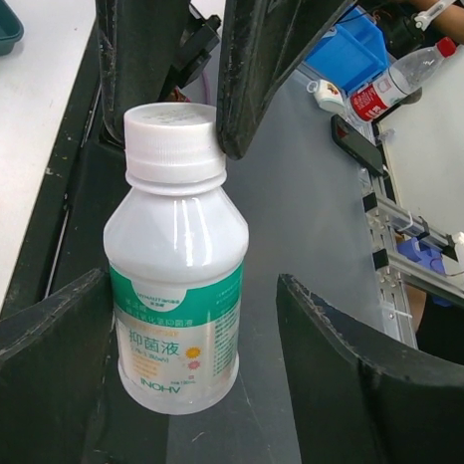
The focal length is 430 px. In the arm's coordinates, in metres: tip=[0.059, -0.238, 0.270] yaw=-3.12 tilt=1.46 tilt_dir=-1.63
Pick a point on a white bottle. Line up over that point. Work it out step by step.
White bottle: pixel (176, 245)
Going straight down, the gripper lands at: (192, 279)
Gap right in the picture: about -0.025 m
Gap up in the picture: about -0.008 m (measured in the arm's xy plane; from this camera angle, the point appears above the landing spot)
Picture right, in the arm's axes = (cos(yaw), sin(yaw)) = (cos(-3.12), sin(-3.12)) = (-1.000, -0.022)
Picture up, in the arm's axes = (-sin(yaw), cos(yaw)) = (0.022, -1.000)
Move = gap right * picture right + gap up * picture up = -0.025 * (-1.000, -0.022) + (-0.008) * (0.022, -1.000) = (0.025, 0.009) m
Target = tip + move = (0.059, -0.238) + (0.025, 0.009) = (0.084, -0.229) m
Length of the move = sqrt(0.025^2 + 0.009^2) = 0.027 m
Lined up already (within 0.02 m)? 0.027 >= 0.02, so no
